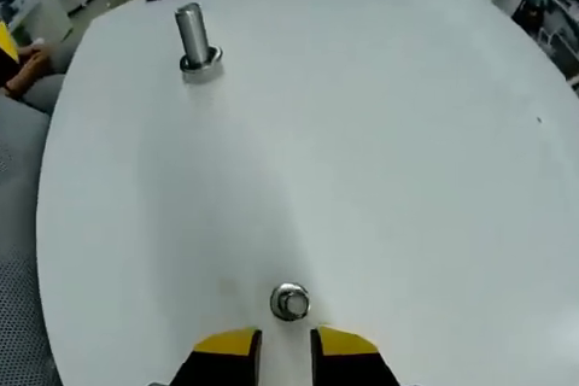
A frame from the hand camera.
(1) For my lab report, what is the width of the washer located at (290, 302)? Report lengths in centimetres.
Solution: 2.1
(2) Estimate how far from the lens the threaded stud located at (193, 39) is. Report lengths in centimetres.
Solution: 15.0
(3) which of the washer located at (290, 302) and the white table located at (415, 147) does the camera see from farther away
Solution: white table
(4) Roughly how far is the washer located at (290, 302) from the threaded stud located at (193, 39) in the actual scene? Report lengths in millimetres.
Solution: 193
